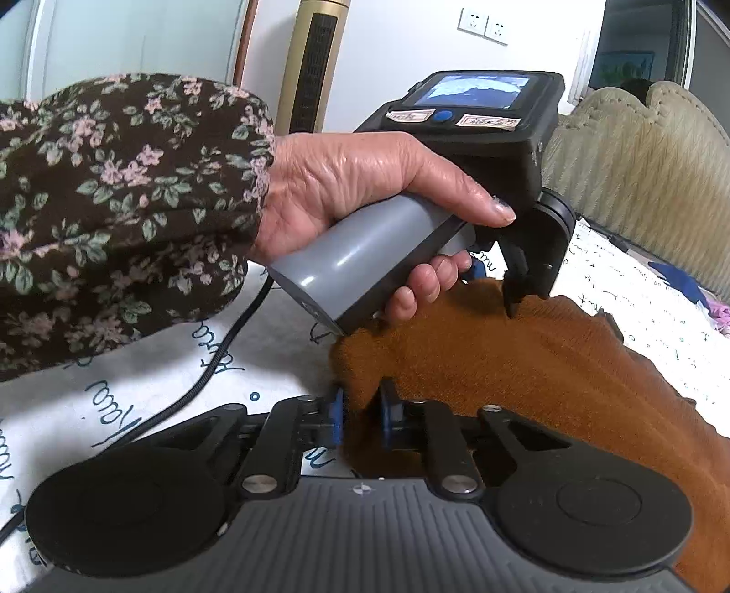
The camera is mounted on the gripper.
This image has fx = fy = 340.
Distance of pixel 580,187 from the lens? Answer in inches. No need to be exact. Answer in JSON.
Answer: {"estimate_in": 39}
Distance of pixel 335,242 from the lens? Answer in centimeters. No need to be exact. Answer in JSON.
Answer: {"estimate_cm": 13}
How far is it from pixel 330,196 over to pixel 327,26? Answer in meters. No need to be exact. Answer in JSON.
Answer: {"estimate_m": 0.84}
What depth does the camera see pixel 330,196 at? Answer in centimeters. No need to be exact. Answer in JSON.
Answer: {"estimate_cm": 13}
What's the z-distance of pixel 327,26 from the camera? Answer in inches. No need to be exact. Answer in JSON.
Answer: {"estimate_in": 25}
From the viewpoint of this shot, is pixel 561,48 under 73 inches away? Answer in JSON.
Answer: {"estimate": true}
